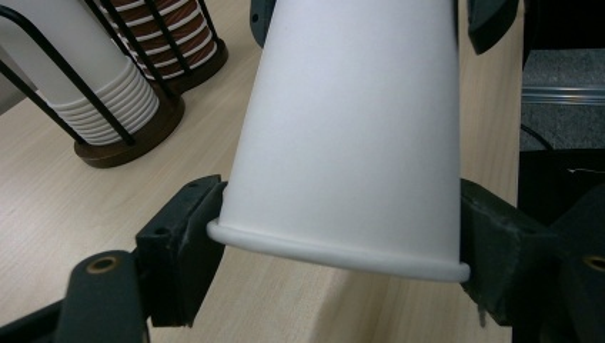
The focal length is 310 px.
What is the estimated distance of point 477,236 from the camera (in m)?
0.074

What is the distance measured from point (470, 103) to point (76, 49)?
27.8cm

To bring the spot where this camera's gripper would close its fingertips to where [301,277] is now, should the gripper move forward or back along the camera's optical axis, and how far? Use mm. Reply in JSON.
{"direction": "forward", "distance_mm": 43}

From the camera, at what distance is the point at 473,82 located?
0.217 m

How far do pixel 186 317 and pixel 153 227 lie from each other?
2.3 centimetres

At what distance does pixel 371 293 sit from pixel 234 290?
7.0 centimetres

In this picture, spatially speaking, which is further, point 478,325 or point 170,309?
point 478,325

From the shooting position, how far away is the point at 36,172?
0.294 meters

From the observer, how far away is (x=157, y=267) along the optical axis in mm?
67

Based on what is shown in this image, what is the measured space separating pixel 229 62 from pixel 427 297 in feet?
1.004

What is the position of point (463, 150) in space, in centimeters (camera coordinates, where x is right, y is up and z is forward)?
(9.6, 1.2, 18.2)

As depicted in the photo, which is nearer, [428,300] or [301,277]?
[428,300]

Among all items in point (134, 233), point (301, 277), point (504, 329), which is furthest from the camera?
point (134, 233)

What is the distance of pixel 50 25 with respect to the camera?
0.207 m

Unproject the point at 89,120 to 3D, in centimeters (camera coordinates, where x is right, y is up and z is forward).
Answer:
(-17.2, 4.0, 24.9)

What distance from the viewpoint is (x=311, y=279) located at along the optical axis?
0.154 metres

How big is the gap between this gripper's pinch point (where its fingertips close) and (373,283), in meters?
0.061

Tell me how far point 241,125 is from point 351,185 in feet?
0.682

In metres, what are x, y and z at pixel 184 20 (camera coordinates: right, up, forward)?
(-0.112, 0.145, 0.296)

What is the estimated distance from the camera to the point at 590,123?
0.870m

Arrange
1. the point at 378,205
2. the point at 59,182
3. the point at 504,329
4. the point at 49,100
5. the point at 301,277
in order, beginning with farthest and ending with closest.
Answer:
the point at 59,182 → the point at 49,100 → the point at 301,277 → the point at 504,329 → the point at 378,205

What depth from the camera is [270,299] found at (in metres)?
0.153

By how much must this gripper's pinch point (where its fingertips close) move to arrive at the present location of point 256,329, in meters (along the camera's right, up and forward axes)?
(-0.032, -0.068, 0.032)

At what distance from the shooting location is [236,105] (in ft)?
0.921

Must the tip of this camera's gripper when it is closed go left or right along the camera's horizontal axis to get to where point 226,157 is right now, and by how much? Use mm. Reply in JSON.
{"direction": "left", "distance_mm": 67}
